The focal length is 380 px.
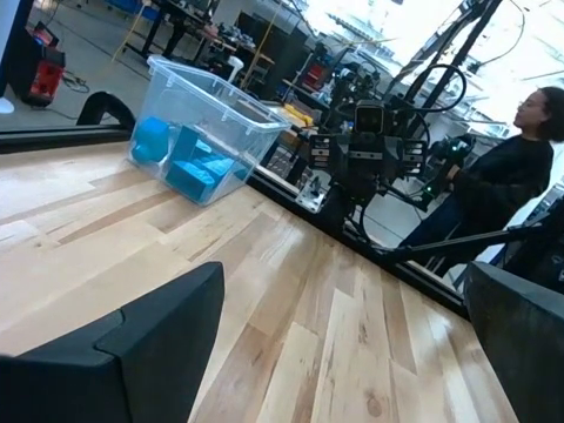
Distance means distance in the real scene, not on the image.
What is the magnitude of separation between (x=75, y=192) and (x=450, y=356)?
0.556 metres

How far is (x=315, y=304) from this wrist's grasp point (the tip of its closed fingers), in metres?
0.400

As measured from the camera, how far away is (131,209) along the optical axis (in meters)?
0.466

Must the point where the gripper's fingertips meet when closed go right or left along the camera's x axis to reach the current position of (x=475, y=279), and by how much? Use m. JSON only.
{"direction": "right", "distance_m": 0.032}

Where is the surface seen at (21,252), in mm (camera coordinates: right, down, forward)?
(-210, 33, 324)

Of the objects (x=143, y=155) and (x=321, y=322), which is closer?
(x=321, y=322)

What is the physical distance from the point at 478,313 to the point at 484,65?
5.194 meters

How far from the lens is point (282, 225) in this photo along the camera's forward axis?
680 millimetres

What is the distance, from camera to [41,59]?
2547mm

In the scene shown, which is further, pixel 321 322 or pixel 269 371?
pixel 321 322

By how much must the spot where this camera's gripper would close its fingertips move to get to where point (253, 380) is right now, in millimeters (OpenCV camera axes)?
(-44, 124, 218)

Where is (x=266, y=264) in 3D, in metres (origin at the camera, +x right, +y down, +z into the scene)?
(-0.021, 0.073, 0.521)

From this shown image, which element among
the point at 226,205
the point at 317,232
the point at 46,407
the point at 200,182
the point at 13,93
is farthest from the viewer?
the point at 13,93

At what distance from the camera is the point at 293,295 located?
1.594 feet

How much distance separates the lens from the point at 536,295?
7.7cm

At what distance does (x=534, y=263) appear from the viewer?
69.0cm

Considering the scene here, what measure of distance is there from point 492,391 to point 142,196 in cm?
56.7

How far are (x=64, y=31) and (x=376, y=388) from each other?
505.8 centimetres

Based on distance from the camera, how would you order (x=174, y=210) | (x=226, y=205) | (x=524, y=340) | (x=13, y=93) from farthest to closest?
1. (x=13, y=93)
2. (x=226, y=205)
3. (x=174, y=210)
4. (x=524, y=340)

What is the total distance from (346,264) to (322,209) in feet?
0.459

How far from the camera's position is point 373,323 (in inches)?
20.81

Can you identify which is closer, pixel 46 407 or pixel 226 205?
pixel 46 407

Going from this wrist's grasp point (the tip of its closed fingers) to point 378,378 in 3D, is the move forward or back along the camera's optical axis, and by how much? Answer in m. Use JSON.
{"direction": "forward", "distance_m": 0.310}

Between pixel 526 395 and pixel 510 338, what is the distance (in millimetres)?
12

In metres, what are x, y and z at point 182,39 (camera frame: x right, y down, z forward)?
(-1.246, -2.176, 4.930)

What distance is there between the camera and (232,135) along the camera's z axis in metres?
0.529

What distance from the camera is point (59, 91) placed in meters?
3.148
